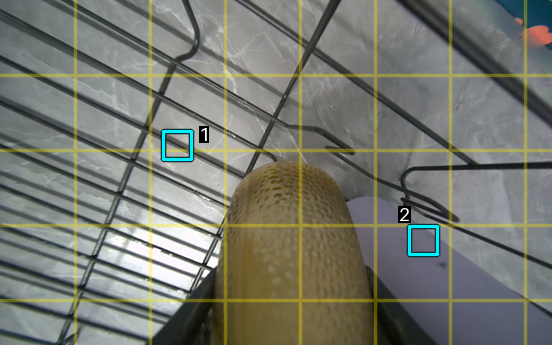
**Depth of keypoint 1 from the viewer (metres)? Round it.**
Around 0.16 m.

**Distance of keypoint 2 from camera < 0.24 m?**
Yes

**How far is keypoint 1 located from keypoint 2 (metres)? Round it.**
Best guess: 0.19 m.

